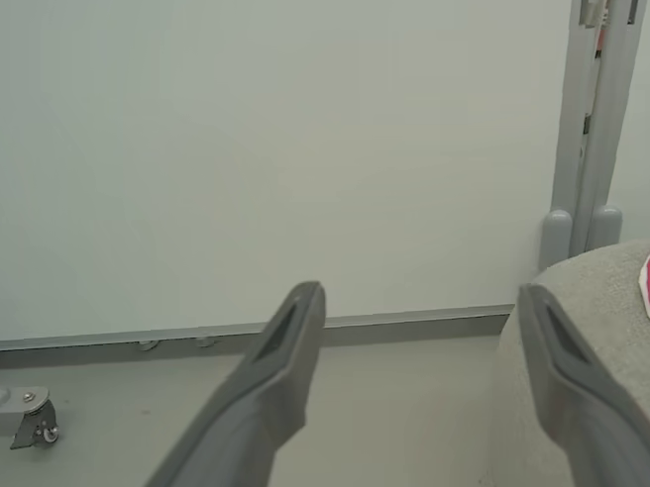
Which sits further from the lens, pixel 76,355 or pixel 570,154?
I think pixel 76,355.
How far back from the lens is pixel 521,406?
32.7 cm, roughly.
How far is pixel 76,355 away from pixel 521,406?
Somewhere around 81.4 cm.
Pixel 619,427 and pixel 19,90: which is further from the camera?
Pixel 19,90 is further away.
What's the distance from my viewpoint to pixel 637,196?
59.3 cm from the camera.
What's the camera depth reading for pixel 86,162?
That's 65.9 cm.
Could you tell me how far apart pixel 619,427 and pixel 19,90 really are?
Somewhere around 70.8 cm.
